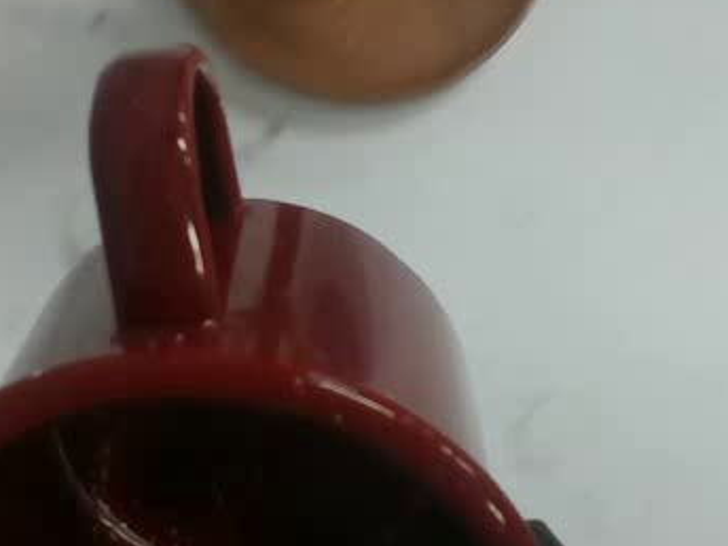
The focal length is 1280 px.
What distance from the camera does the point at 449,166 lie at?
0.477m

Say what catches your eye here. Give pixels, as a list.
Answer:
- handle (164,180)

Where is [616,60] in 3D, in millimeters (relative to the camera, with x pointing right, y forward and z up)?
(95, 495, 80)

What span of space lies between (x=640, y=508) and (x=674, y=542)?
0.052 ft

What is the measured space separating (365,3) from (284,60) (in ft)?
0.122

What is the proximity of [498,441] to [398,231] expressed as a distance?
8.4cm

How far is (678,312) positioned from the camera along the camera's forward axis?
0.469m

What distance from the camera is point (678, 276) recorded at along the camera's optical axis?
1.552 feet

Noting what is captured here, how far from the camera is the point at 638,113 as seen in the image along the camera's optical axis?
1.606ft

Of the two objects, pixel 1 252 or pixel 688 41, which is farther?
pixel 688 41

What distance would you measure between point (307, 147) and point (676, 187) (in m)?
0.136

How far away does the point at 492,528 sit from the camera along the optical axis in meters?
0.139

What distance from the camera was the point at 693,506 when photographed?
45.0 cm

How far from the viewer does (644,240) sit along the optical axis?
1.561 feet

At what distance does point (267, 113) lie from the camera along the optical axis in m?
0.477

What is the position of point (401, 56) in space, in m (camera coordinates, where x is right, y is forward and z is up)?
(0.013, 0.478, 0.080)
